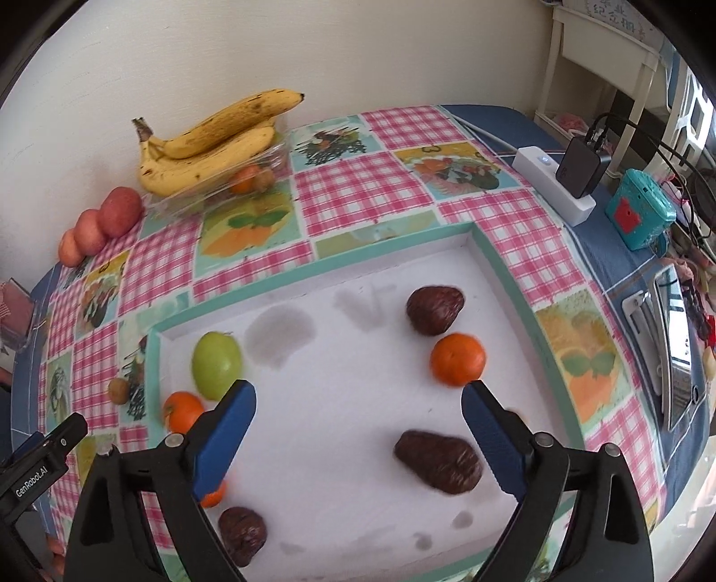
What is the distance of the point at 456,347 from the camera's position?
0.520 ft

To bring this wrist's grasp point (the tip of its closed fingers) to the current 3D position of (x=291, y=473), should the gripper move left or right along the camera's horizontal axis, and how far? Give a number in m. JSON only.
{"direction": "left", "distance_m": 0.045}

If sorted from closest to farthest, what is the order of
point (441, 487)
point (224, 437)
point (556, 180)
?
point (224, 437), point (441, 487), point (556, 180)

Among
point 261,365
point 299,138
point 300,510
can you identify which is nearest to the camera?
point 300,510

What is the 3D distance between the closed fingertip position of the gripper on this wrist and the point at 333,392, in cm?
5.9

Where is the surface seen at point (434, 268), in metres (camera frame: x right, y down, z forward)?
(0.063, -0.032, 0.216)

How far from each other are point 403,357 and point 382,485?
0.297 ft

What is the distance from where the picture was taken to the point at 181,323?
0.199m

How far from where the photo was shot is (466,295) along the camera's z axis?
0.203 metres

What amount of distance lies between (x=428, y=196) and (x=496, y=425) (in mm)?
226

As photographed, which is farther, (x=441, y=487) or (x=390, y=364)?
(x=390, y=364)

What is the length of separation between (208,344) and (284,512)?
12.8 centimetres

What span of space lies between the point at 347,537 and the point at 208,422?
5.33 inches

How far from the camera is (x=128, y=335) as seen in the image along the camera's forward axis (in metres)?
0.219

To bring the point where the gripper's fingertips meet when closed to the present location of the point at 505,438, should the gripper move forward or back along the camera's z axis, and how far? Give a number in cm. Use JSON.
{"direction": "back", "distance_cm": 6.0}

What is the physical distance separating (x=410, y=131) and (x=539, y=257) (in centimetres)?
24.6

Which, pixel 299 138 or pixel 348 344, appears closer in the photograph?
pixel 348 344

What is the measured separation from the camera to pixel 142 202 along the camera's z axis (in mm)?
313

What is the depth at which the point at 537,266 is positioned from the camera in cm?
21.3

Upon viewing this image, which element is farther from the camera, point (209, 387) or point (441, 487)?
point (209, 387)

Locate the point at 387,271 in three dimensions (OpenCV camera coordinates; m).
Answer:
(0.025, -0.029, 0.219)

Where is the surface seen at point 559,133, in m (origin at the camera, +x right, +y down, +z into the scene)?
(0.386, -0.331, 0.335)

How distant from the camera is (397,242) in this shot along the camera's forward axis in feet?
0.660

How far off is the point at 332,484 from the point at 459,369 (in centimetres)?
11.1

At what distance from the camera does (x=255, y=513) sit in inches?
5.35

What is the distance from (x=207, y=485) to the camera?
0.061 meters

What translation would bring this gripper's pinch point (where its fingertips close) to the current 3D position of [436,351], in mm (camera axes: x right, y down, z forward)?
(49, -9, 37)
